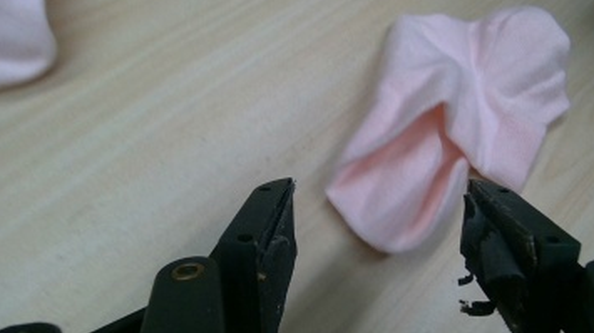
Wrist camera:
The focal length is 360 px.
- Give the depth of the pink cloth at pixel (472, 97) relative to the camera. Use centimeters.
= 17.0
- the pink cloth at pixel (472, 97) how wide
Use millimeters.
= 78
